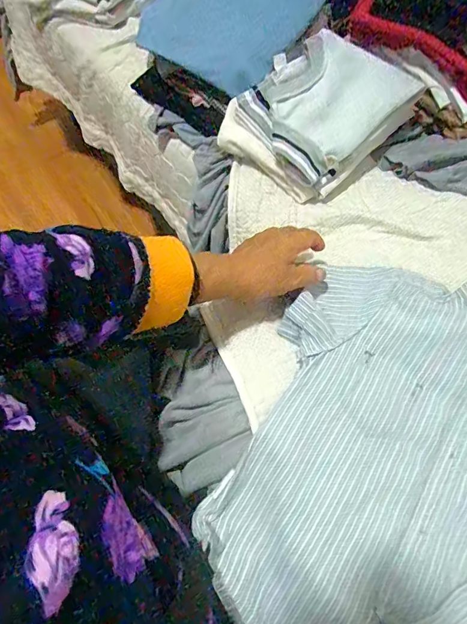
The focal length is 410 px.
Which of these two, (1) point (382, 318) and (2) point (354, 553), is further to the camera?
(1) point (382, 318)

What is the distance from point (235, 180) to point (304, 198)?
0.10 metres

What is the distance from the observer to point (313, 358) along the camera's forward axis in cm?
43.1

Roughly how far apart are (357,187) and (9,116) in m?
1.07

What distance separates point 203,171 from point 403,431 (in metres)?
0.42

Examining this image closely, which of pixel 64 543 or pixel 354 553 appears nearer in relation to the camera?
pixel 64 543

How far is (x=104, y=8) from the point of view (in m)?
0.73

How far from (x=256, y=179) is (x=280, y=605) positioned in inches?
19.07

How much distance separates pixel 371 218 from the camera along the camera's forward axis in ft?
1.79

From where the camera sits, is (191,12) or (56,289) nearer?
(56,289)

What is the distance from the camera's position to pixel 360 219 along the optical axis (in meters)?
0.55

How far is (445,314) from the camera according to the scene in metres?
0.46

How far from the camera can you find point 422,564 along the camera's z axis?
36.2cm

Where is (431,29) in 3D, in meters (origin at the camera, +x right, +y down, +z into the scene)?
(0.272, -0.387, 0.566)

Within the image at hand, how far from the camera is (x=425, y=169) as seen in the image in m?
0.57

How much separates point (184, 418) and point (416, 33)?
60.3 centimetres

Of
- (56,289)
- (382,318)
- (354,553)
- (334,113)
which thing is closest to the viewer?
(56,289)

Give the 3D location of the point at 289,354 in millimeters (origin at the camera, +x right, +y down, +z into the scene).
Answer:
(61, 46, 446)

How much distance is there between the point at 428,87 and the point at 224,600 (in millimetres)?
679

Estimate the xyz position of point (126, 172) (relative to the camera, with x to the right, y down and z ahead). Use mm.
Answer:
(-198, -259, 767)

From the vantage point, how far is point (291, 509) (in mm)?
382

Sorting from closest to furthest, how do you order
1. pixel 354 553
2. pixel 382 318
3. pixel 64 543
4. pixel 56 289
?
1. pixel 64 543
2. pixel 56 289
3. pixel 354 553
4. pixel 382 318

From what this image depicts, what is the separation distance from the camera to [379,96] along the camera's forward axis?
0.55m
